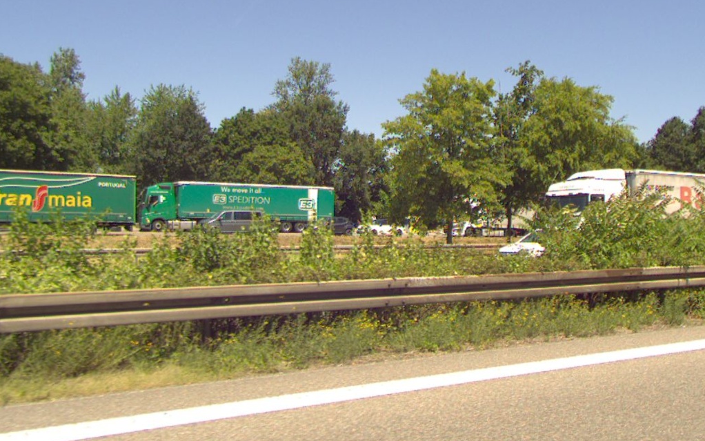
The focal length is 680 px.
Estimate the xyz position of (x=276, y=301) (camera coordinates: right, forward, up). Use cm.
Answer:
(-76, 680, -77)

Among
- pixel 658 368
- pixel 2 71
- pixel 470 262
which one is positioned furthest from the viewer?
pixel 2 71

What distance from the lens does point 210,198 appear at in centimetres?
5647

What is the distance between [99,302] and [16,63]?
5943cm

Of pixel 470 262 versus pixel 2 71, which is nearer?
pixel 470 262

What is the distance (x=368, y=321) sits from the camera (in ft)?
23.2

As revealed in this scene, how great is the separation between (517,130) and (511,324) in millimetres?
36649

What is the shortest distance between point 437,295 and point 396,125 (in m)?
32.4

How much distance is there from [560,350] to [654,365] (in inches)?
34.8

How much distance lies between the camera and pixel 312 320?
23.5 feet

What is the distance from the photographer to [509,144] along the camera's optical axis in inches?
1743

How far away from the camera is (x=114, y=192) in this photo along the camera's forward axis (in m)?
45.8

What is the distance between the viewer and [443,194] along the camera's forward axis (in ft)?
139

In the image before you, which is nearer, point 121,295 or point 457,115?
point 121,295

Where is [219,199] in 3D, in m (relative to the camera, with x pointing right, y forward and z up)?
(-11.11, 56.83, 1.77)

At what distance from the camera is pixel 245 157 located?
6593cm

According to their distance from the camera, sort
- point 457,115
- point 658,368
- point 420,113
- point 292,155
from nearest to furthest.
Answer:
point 658,368
point 457,115
point 420,113
point 292,155

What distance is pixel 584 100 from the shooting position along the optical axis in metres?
40.1

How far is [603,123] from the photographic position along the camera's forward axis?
132ft

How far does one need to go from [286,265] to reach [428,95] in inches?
1352

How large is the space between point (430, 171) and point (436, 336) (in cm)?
3306

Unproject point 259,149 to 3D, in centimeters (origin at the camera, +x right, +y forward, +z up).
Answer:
(-894, 6488, 653)
